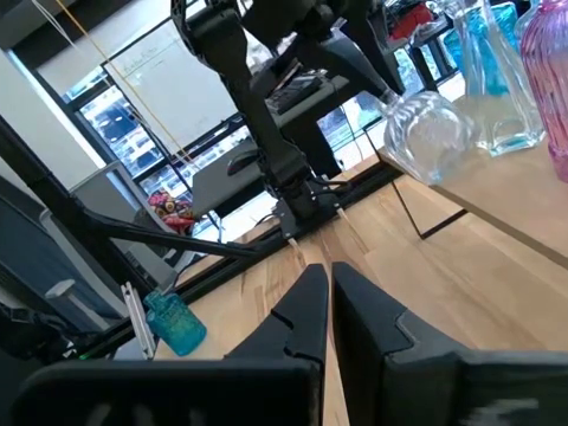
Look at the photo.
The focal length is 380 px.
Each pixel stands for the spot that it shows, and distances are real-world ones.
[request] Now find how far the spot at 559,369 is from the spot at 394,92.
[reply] around 313 mm
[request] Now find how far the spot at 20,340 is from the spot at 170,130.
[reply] around 2813 mm
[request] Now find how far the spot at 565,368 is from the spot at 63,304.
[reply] around 2061 mm
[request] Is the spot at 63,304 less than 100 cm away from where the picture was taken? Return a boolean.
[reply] false
